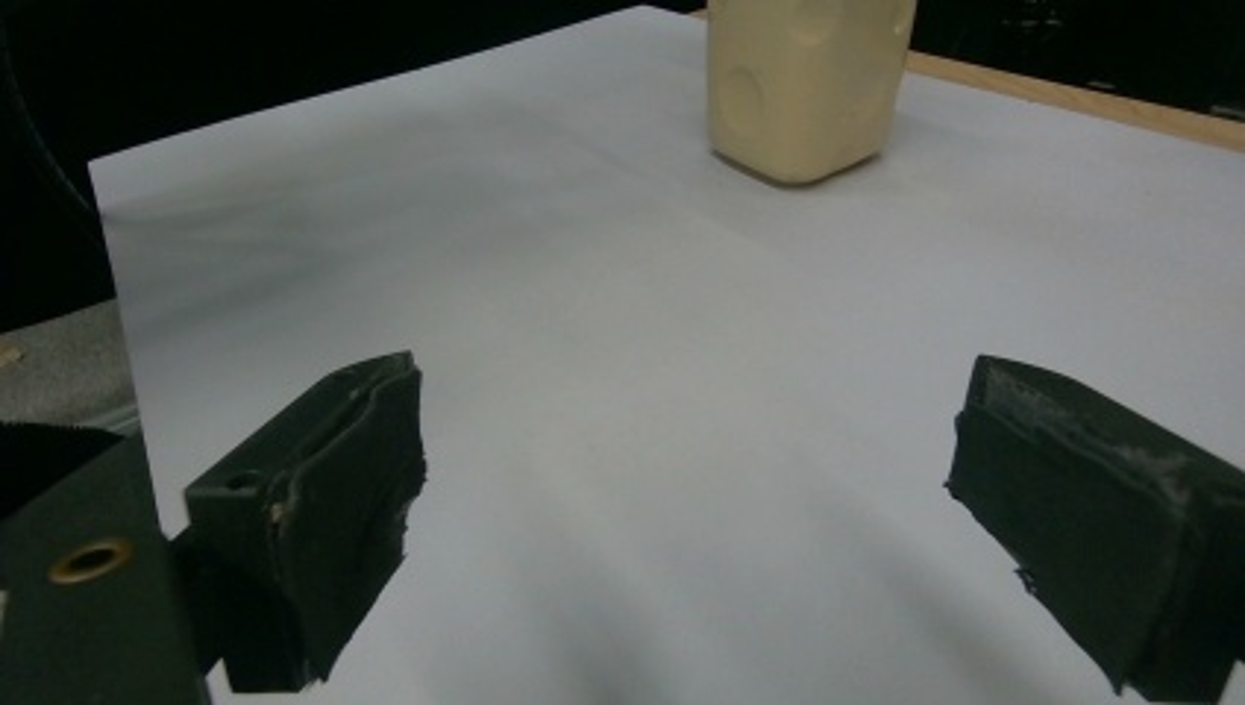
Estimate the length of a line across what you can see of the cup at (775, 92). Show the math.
True size ~ 9.5 cm
Opposite edges: (709, 92), (897, 92)
Apparent size = 897 - 709 = 188 px
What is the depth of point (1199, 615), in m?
0.06
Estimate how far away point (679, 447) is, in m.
0.21
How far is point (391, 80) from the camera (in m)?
0.52
